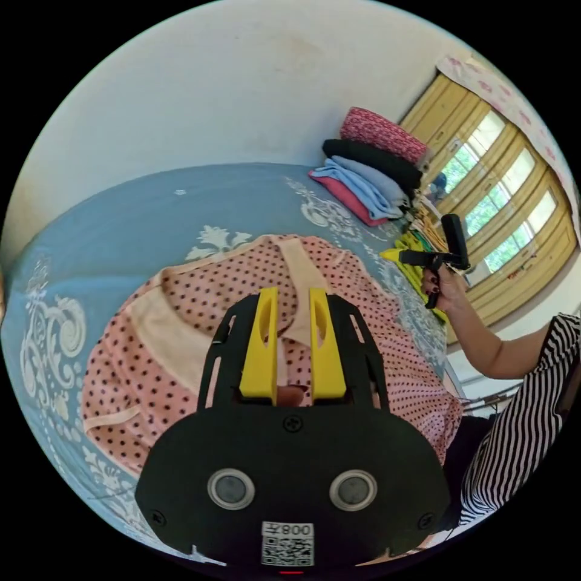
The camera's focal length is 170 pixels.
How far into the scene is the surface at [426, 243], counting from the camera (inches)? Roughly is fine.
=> Looks like 26 in.
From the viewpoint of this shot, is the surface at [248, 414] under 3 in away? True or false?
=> True
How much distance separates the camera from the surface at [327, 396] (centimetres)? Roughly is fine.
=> 6 cm from the camera.
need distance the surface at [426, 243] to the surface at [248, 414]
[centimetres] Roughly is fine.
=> I get 96 cm.
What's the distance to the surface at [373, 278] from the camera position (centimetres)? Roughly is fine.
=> Around 37 cm.
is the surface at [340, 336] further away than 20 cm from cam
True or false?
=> False
